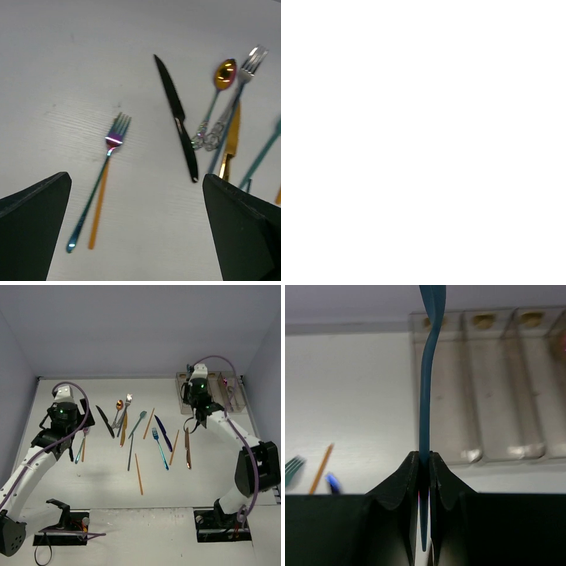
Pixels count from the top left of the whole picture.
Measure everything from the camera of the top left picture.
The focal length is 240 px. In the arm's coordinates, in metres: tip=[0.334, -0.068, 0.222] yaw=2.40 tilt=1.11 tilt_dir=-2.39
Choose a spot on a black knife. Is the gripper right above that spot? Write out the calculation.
Black knife: pixel (177, 118)
Going straight down, the gripper lands at: (118, 194)
Offset right in the picture ≈ 0.089 m
Offset up in the picture ≈ 0.117 m
Picture right, in the arm's axes = (cos(yaw), sin(yaw)) = (cos(2.40), sin(2.40)) = (-0.737, 0.675)
Picture up, in the arm's axes = (-sin(yaw), cos(yaw)) = (-0.675, -0.737)
Move = offset right · picture right + offset up · picture up = 0.089 · (-0.737, 0.675) + 0.117 · (-0.675, -0.737) = (-0.145, -0.026) m
New position = tip + move = (0.334, -0.068) + (-0.145, -0.026) = (0.189, -0.094) m
Distance to move = √((-0.145)² + (-0.026)²) = 0.147 m
Lined up (within 0.02 m)? 0.147 ≥ 0.02, so no
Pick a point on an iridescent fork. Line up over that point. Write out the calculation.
Iridescent fork: pixel (112, 141)
Going straight down, the gripper lands at: (118, 194)
Offset right in the picture ≈ -0.012 m
Offset up in the picture ≈ 0.073 m
Picture right, in the arm's axes = (cos(yaw), sin(yaw)) = (cos(2.40), sin(2.40)) = (-0.737, 0.675)
Picture up, in the arm's axes = (-sin(yaw), cos(yaw)) = (-0.675, -0.737)
Move = offset right · picture right + offset up · picture up = -0.012 · (-0.737, 0.675) + 0.073 · (-0.675, -0.737) = (-0.040, -0.062) m
New position = tip + move = (0.334, -0.068) + (-0.040, -0.062) = (0.294, -0.130) m
Distance to move = √((-0.040)² + (-0.062)²) = 0.074 m
Lined up before moving (within 0.02 m)? 0.074 ≥ 0.02, so no
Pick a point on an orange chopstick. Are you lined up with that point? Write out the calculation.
Orange chopstick: pixel (94, 227)
Going straight down, the gripper lands at: (118, 194)
Offset right in the picture ≈ -0.030 m
Offset up in the picture ≈ -0.047 m
Picture right, in the arm's axes = (cos(yaw), sin(yaw)) = (cos(2.40), sin(2.40)) = (-0.737, 0.675)
Picture up, in the arm's axes = (-sin(yaw), cos(yaw)) = (-0.675, -0.737)
Move = offset right · picture right + offset up · picture up = -0.030 · (-0.737, 0.675) + (-0.047) · (-0.675, -0.737) = (0.054, 0.014) m
New position = tip + move = (0.334, -0.068) + (0.054, 0.014) = (0.388, -0.054) m
Distance to move = √(0.054² + 0.014²) = 0.056 m
Lined up (within 0.02 m)? 0.056 ≥ 0.02, so no
